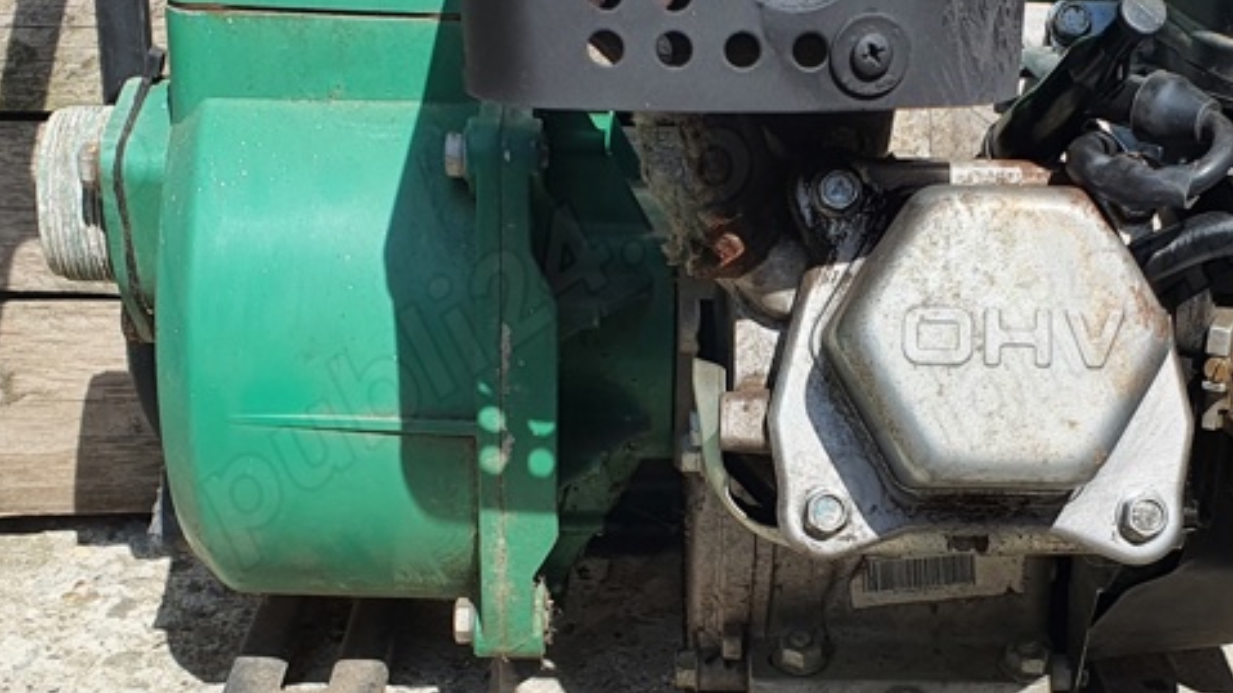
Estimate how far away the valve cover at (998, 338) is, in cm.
52.7
